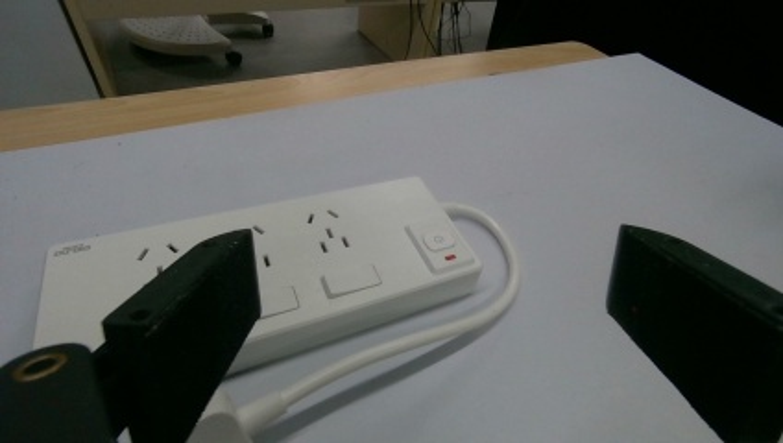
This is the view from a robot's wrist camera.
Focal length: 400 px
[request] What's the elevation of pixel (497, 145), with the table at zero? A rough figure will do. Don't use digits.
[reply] zero millimetres
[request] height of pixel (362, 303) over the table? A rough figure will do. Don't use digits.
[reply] twenty-three millimetres
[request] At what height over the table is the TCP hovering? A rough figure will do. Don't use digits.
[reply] one hundred thirteen millimetres
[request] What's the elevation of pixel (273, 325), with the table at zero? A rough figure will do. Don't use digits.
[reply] twenty-three millimetres
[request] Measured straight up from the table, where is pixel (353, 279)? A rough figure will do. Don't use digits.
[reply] twenty-five millimetres
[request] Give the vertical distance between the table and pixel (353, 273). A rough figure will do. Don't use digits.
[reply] twenty-five millimetres
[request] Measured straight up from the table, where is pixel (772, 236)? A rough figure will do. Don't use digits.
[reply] zero millimetres
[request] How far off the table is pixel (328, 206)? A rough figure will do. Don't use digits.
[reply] twenty-four millimetres
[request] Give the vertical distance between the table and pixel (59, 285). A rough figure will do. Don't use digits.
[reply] twenty-three millimetres
